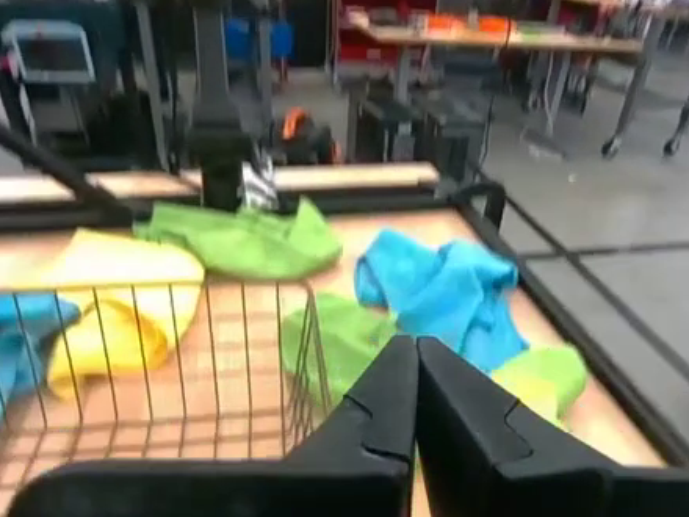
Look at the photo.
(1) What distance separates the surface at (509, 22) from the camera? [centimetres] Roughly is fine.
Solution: Depth: 320 centimetres.
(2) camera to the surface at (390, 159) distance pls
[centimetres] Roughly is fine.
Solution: The camera is 229 centimetres from the surface at (390, 159).
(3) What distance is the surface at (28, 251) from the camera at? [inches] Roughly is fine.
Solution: Maybe 26 inches.
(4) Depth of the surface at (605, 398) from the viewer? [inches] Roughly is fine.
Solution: Around 19 inches.
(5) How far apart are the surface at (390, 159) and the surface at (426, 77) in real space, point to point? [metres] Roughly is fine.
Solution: About 1.60 metres apart.
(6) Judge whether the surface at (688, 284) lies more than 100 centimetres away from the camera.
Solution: yes
